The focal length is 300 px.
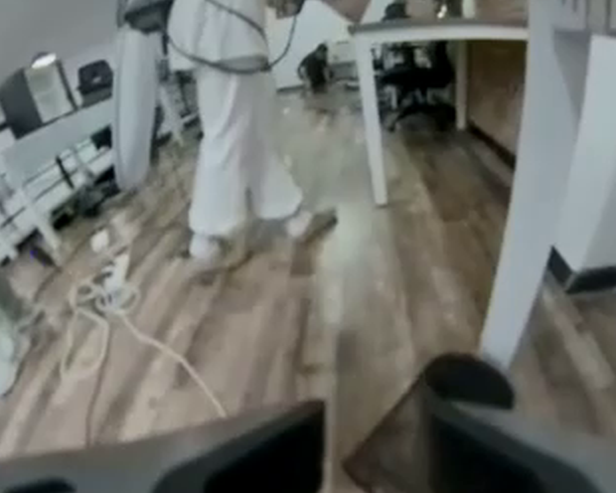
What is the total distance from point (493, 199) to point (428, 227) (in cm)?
38.3

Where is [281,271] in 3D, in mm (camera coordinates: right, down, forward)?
(-99, 90, 1095)

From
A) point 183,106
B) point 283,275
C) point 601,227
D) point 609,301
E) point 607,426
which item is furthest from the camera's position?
point 183,106

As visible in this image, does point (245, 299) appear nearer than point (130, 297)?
Yes

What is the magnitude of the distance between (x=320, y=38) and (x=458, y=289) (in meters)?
5.946

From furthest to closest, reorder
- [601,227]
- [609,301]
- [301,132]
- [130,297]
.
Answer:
[301,132] → [130,297] → [609,301] → [601,227]

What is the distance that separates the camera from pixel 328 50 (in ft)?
16.407

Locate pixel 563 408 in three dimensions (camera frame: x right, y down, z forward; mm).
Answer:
(537, 356, 445)

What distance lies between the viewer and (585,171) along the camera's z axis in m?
0.557

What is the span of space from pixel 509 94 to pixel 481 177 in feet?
1.611

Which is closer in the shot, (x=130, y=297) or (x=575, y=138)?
(x=575, y=138)

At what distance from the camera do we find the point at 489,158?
152.8 cm

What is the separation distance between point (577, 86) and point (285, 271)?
3.227 ft

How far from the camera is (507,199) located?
112.9 cm

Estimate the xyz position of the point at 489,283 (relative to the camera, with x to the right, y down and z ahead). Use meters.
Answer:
(0.551, 0.112, 0.795)

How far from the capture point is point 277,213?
45.37 inches

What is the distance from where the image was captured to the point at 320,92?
4.879 metres

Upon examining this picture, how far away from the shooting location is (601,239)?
54.9 centimetres

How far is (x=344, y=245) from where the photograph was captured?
1128 mm

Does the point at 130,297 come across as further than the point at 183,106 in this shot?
No

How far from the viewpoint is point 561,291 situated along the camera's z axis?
2.233 feet

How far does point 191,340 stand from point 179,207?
117.9cm

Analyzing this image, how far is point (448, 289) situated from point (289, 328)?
19.34 inches
